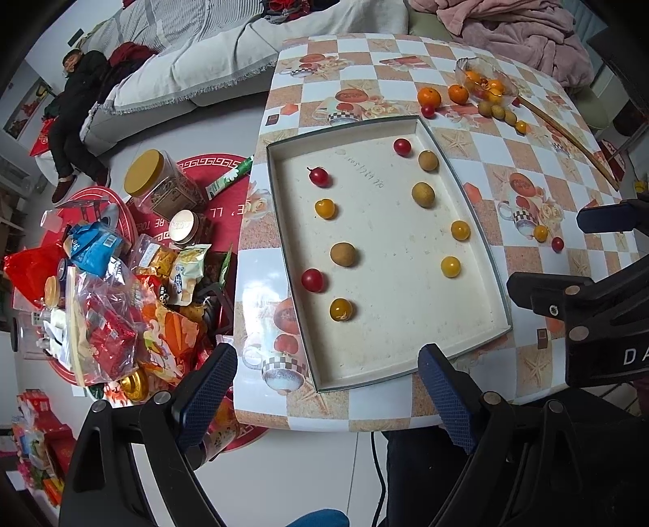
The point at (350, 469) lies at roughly 707 millimeters from the camera.
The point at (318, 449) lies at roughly 736 millimeters from the camera.
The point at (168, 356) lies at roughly 364 millimeters from the camera.
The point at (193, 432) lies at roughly 66 millimeters from the camera.
